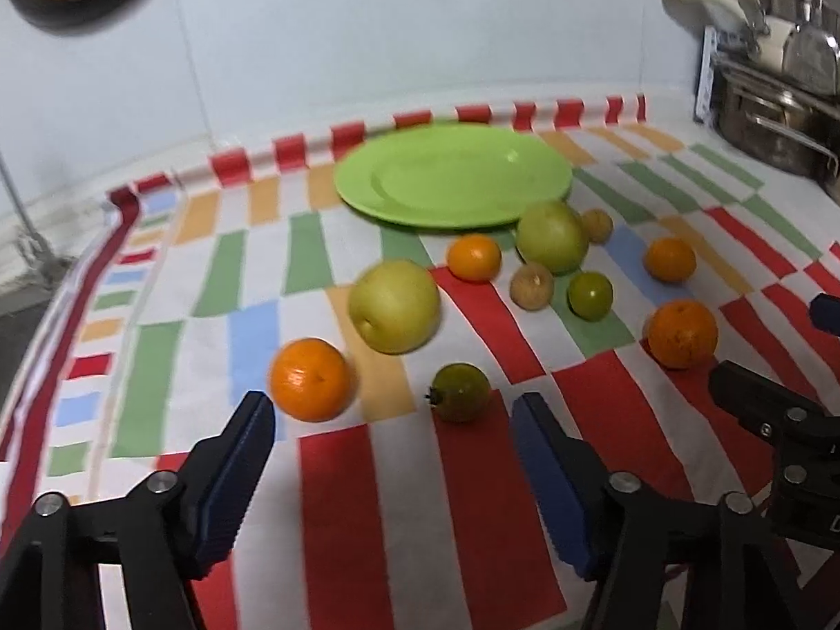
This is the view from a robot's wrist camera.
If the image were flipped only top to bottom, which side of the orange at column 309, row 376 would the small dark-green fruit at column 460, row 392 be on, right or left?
Right.
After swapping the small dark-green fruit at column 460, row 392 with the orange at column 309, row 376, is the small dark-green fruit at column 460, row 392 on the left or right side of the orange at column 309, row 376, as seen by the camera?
Left.
